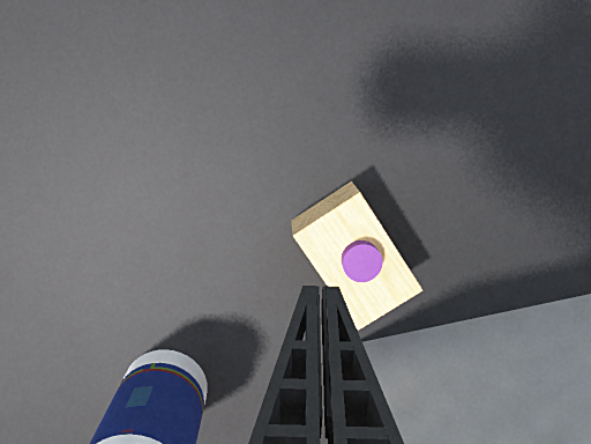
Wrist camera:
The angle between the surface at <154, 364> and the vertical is 1°.
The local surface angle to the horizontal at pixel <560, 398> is 90°.
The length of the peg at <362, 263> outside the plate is 7 mm.
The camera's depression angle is 75°.
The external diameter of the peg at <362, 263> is 19 mm.
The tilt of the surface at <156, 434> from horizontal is 90°.
